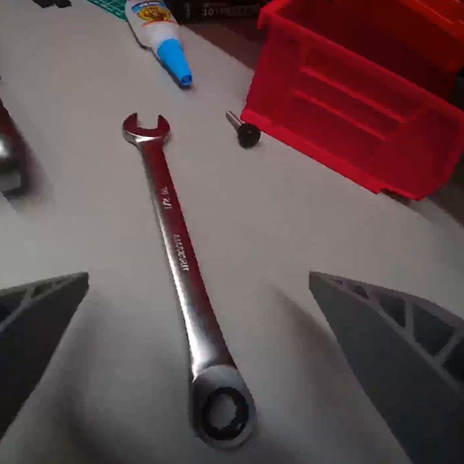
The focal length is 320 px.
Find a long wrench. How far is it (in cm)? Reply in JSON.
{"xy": [217, 386], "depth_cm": 12.4}
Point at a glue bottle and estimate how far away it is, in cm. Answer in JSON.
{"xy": [152, 23], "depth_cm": 23.8}
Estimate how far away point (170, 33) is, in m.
0.235
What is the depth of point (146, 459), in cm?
10.8
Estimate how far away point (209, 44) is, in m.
0.271
